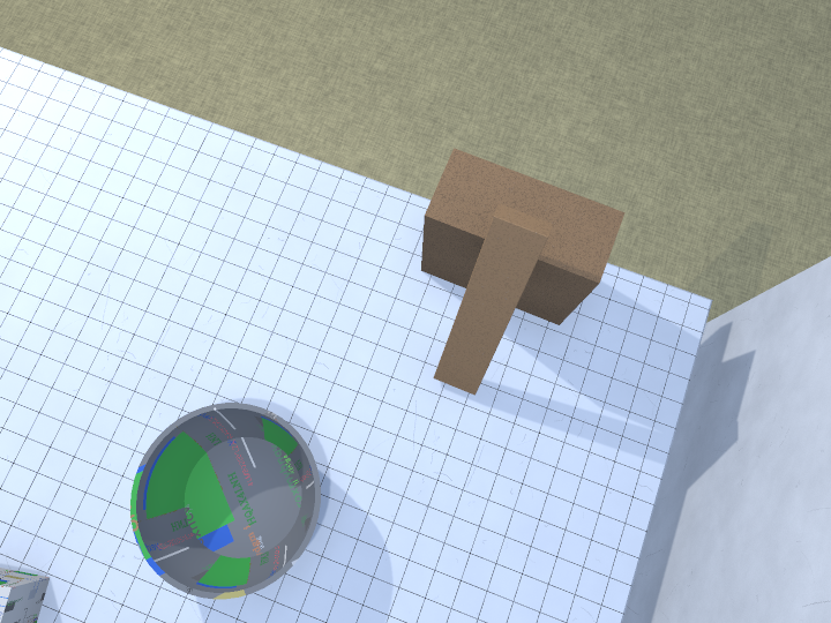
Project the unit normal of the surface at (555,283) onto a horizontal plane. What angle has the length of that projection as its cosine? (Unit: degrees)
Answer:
approximately 0°
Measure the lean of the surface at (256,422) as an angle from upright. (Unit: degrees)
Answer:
approximately 19°
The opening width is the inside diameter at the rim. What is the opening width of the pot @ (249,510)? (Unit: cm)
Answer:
approximately 13.8cm
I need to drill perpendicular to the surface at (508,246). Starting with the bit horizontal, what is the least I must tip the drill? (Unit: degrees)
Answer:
approximately 29°
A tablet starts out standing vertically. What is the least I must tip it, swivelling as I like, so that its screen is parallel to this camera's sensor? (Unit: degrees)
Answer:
approximately 76°
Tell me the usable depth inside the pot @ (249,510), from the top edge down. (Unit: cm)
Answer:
approximately 5.8cm
